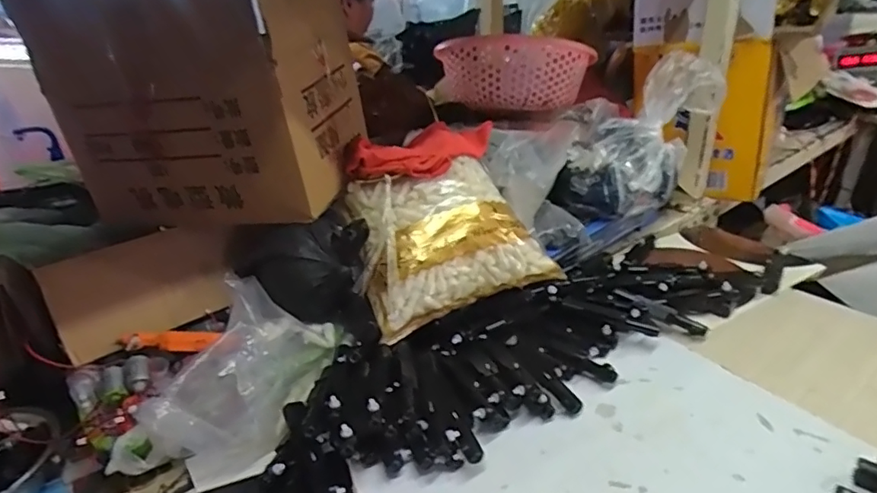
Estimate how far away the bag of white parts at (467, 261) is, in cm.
67.3
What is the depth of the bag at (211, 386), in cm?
58.1
